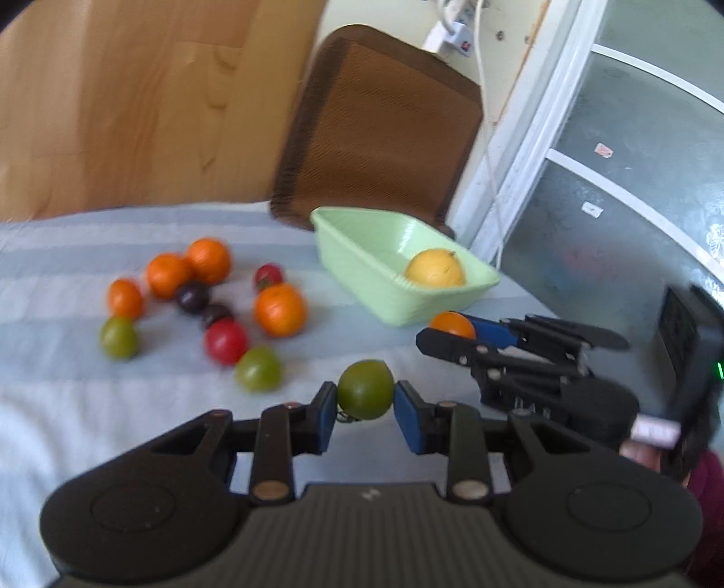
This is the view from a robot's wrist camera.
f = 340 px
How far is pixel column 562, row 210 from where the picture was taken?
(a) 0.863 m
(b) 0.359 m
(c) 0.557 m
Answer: c
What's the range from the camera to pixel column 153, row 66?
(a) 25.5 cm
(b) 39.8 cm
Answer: a
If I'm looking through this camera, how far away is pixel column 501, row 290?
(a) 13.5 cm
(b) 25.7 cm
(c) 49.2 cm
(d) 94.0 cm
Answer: c
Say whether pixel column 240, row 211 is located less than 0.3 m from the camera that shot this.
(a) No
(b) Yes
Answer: a
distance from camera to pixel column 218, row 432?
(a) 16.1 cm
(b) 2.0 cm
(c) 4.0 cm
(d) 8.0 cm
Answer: d
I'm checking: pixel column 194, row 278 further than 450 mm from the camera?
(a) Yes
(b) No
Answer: b
